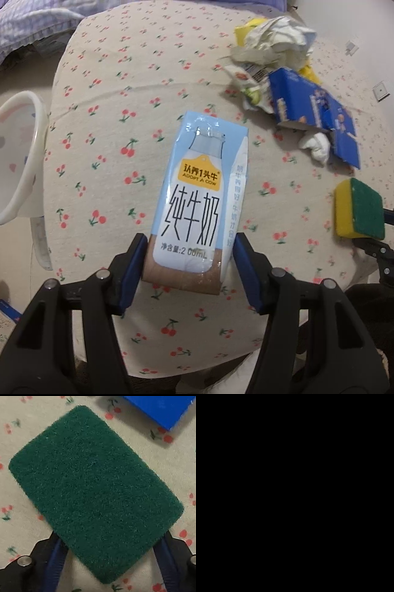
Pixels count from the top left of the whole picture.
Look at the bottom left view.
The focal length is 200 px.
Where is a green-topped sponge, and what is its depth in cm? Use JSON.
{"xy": [94, 487], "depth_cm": 9.7}
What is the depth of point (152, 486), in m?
0.098
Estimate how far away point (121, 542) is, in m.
0.092
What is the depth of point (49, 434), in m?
0.103
